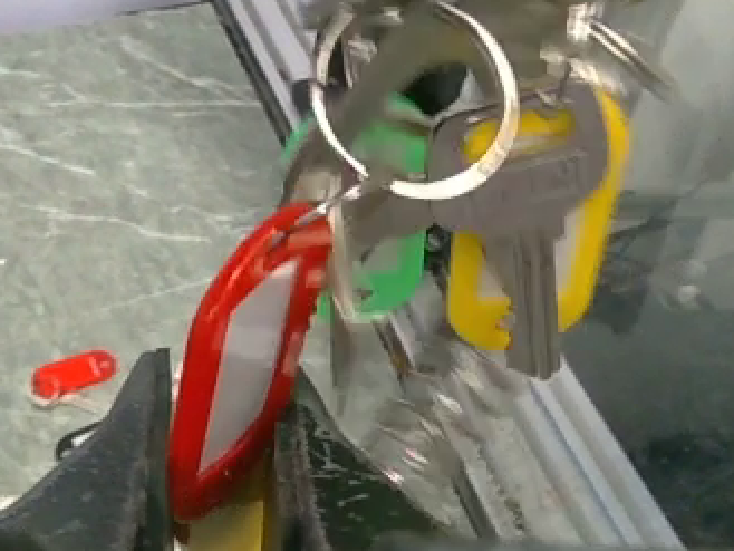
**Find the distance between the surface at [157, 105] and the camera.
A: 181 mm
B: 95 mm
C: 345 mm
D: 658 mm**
D

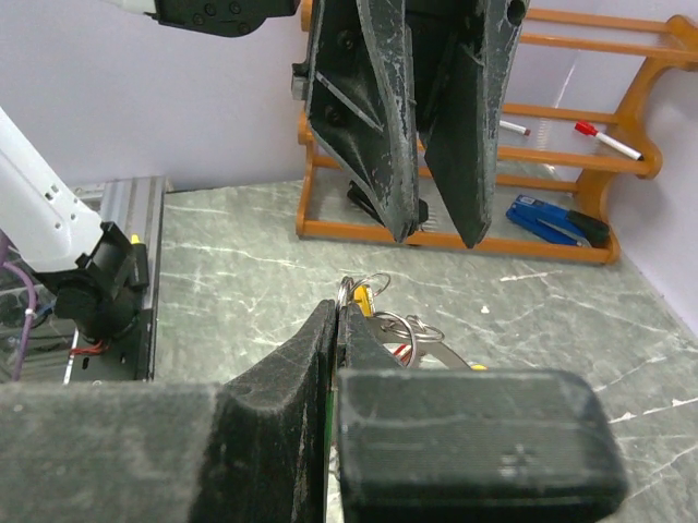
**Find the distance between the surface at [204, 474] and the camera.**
30 mm

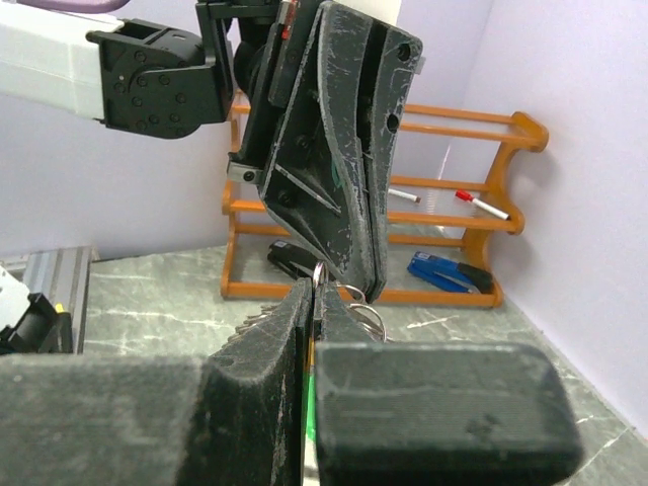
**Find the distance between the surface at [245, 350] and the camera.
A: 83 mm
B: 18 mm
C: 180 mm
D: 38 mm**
A

